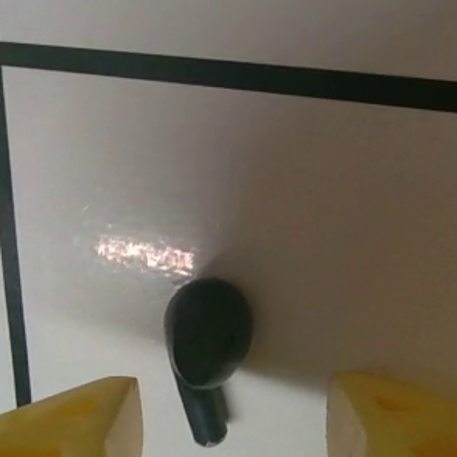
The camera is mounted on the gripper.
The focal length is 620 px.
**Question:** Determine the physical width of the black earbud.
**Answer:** About 1.1 centimeters.

